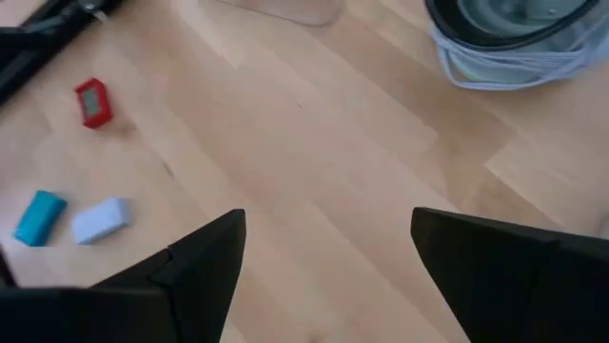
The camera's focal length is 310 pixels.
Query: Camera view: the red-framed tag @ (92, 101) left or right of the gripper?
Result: left
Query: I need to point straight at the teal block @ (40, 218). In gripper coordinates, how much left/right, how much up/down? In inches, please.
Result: left: 13.1 inches / down: 5.1 inches
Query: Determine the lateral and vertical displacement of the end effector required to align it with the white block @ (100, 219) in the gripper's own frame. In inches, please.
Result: left: 9.7 inches / down: 4.8 inches
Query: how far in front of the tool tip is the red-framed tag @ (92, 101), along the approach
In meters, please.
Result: 0.318 meters
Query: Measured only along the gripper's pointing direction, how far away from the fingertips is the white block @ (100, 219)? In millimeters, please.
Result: 216 millimeters
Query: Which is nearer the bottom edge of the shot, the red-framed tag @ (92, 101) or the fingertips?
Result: the fingertips
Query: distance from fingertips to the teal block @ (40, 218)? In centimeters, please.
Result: 42.4 centimeters
